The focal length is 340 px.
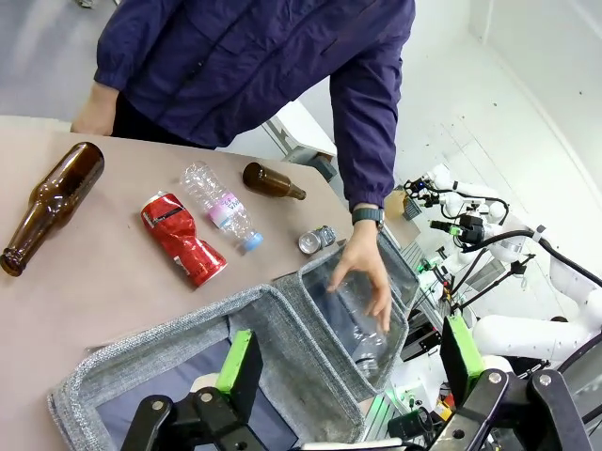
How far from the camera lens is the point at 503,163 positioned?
126.70 inches

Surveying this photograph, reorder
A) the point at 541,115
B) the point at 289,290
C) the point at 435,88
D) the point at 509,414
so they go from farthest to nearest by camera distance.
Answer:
the point at 435,88 → the point at 541,115 → the point at 289,290 → the point at 509,414

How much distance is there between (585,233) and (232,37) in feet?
12.90

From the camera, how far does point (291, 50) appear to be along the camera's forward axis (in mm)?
546

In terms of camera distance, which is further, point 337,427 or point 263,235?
point 263,235

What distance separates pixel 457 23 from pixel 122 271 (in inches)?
159.47

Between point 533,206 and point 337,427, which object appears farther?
point 533,206

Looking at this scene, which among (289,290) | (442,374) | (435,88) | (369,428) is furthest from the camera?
(435,88)

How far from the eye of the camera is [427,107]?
11.634 ft

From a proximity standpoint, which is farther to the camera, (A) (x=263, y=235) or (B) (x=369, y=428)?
(B) (x=369, y=428)

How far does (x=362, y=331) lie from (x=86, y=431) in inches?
23.50

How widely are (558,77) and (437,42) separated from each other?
4.757ft

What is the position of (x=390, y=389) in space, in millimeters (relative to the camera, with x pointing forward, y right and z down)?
(951, 253, 447)

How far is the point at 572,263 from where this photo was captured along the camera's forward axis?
731 millimetres

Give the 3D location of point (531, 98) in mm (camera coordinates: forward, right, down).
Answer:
(2952, 2480, -1608)

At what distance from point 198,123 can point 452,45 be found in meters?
3.90

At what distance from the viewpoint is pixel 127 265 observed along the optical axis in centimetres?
35.5

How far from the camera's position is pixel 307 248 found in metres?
0.72

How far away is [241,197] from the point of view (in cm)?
65.6

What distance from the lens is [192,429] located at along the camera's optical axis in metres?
0.09

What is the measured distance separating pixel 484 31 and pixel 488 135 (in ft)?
3.95

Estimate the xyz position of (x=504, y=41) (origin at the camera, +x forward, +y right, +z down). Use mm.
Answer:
(2664, 2036, -2087)

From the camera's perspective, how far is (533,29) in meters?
2.07
